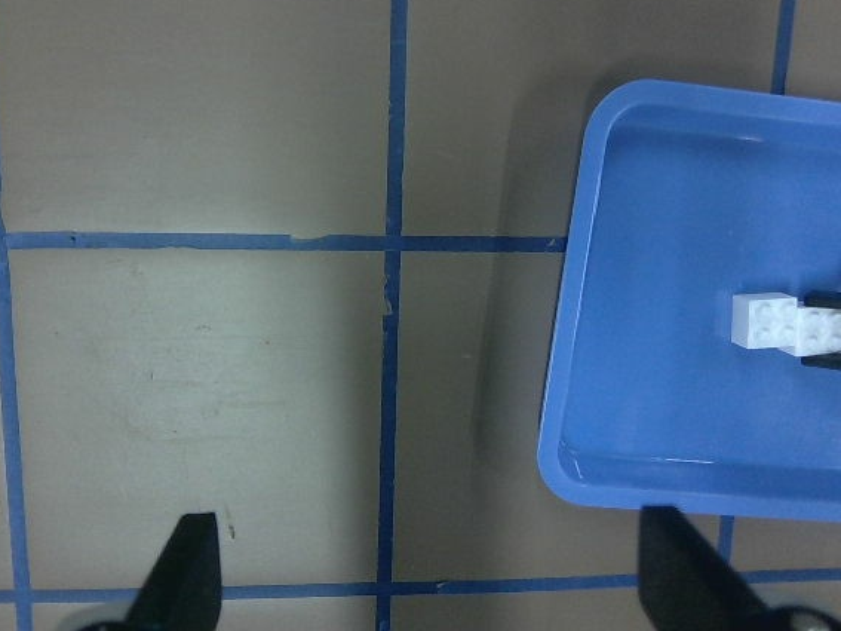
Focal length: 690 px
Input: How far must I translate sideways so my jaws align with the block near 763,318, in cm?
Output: 23cm right.
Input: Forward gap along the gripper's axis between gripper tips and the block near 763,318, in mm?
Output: 278mm.
